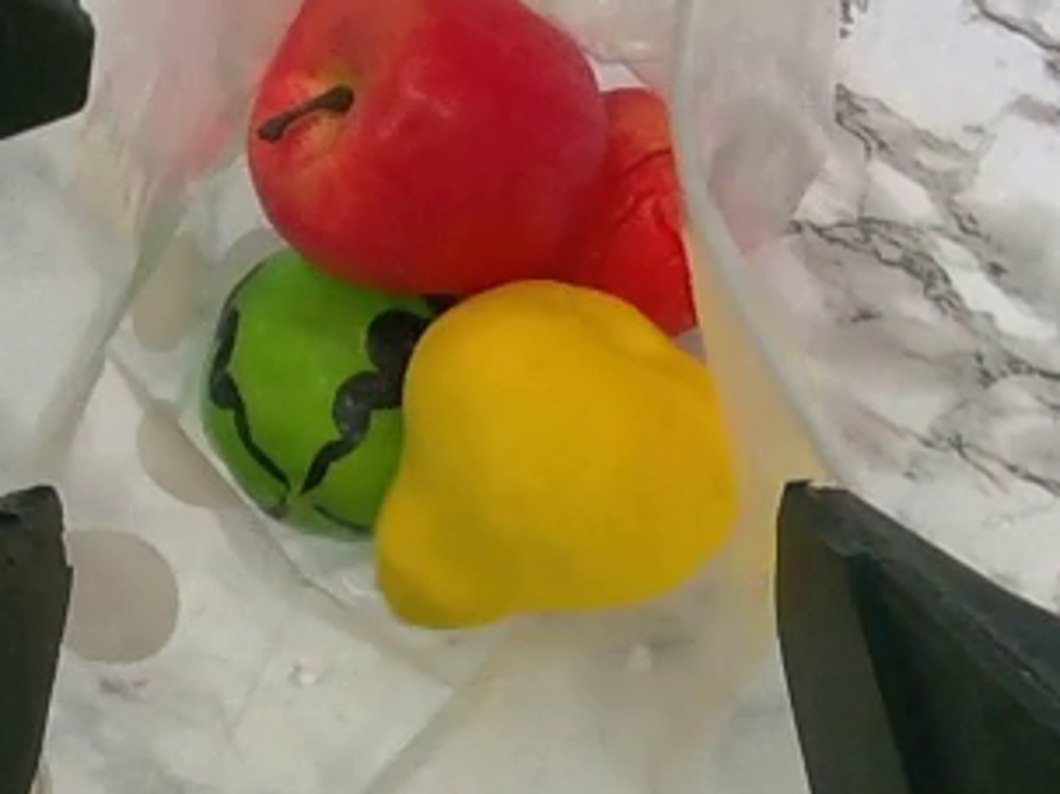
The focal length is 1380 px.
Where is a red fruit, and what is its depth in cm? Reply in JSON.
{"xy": [425, 117], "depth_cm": 27.2}
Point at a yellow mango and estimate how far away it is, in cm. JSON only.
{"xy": [564, 466], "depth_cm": 26.7}
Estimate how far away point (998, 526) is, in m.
0.357
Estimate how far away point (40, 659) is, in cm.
13.9
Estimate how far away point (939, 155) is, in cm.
37.3
